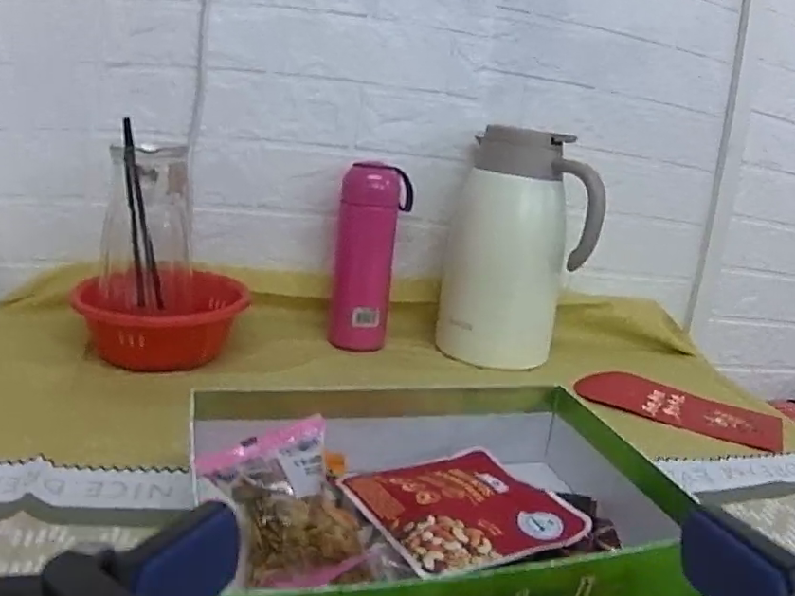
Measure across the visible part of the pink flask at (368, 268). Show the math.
Physical size ≈ 20.3 cm
Opposite edges: (359, 351), (381, 163)
Apparent size = √((381 - 359)² + (351 - 163)²) = 189 px
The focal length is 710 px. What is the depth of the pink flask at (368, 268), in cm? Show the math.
Distance = focal length × physical size / apparent size = 710 × 20.3 / 189 = 76.3 cm
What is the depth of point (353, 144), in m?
0.765
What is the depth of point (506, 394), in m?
0.531
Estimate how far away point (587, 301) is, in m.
0.895
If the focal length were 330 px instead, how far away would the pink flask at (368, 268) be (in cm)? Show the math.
Distance = focal length × physical size / apparent size = 330 × 20.3 / 189 = 35.4 cm
